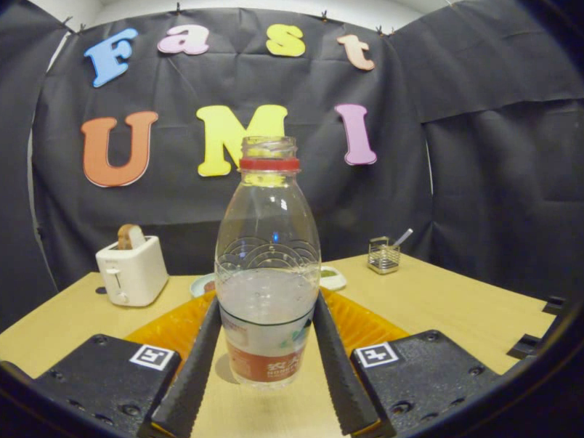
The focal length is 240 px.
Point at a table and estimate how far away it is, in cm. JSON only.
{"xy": [447, 307], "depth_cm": 34.1}
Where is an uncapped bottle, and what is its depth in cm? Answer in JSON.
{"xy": [266, 272], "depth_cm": 10.1}
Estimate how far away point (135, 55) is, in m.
0.752
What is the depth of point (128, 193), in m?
0.731
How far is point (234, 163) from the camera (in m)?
0.812
